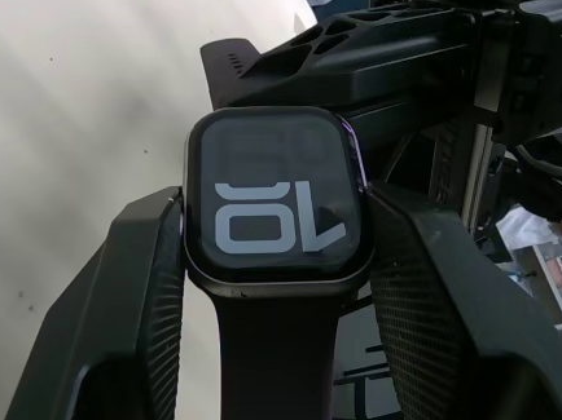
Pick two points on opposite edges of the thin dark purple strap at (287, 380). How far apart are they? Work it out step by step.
Real span ≈ 2.0 cm
Endpoints: (222, 380), (330, 380)
Span in the image = 330 - 222 = 108 px
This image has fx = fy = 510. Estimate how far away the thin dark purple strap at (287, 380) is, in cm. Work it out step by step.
Distance from the camera = focal length · real span / span in the image = 510 · 2.0 / 108 = 9.4 cm
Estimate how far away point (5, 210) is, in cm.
15.0
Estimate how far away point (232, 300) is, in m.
0.087
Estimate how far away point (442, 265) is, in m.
0.065
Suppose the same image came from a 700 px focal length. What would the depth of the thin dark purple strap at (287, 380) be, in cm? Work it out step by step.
Distance from the camera = focal length · real span / span in the image = 700 · 2.0 / 108 = 13.0 cm
